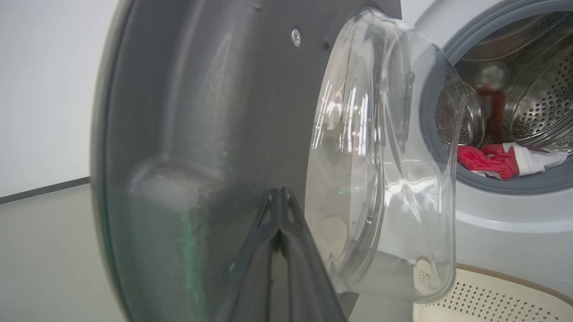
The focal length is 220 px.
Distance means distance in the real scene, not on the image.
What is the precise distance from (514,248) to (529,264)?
53mm

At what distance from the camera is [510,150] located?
425 mm

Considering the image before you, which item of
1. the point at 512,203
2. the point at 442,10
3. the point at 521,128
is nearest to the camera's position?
the point at 442,10

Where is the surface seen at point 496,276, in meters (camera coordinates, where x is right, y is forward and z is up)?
(0.435, 0.435, -0.214)

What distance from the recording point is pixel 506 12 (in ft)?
0.971

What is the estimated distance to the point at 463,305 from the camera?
19.31 inches

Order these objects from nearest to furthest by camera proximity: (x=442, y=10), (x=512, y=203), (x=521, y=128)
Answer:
(x=442, y=10) < (x=512, y=203) < (x=521, y=128)

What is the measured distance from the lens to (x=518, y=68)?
1.794 ft

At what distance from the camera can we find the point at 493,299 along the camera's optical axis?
45.3 centimetres

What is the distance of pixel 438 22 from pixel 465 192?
0.331 metres

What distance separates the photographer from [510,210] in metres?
0.418

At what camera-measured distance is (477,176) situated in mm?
425

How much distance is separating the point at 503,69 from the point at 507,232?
1.496 feet

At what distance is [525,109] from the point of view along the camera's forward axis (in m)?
0.578

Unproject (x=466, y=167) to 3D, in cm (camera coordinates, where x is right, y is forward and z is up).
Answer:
(37.4, 44.7, 1.4)

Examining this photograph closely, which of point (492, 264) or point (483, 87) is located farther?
point (483, 87)

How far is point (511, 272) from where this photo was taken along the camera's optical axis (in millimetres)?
457

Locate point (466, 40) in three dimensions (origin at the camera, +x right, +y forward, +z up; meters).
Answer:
(0.288, 0.335, 0.215)

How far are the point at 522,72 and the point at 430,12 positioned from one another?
448 mm

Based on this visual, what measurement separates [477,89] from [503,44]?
0.411 feet

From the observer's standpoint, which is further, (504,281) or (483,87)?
(483,87)

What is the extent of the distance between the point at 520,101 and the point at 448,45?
1.452ft

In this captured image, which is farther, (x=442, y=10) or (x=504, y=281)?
(x=504, y=281)
